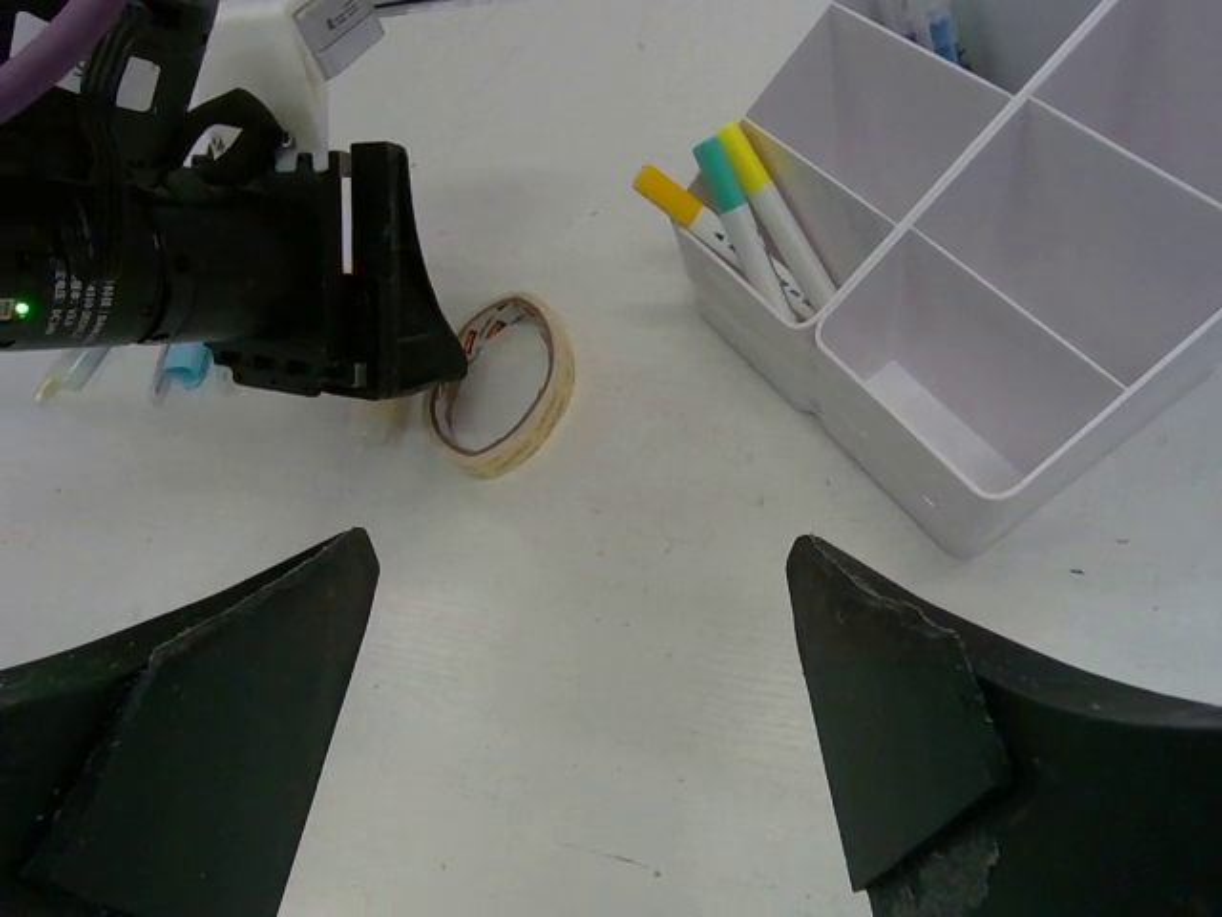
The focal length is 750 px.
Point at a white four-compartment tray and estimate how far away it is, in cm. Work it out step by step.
Position in the image: (1012, 218)
Endpoints: (949, 63), (949, 551)
Span in the image = 551 − 63 = 488 px
Actual span ≈ 18.3 cm
Depth = focal length × actual span ÷ span in the image = 750 × 18.3 ÷ 488 = 28.1 cm
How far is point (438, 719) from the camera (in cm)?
33.7
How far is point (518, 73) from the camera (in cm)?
52.5
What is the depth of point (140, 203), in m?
0.221
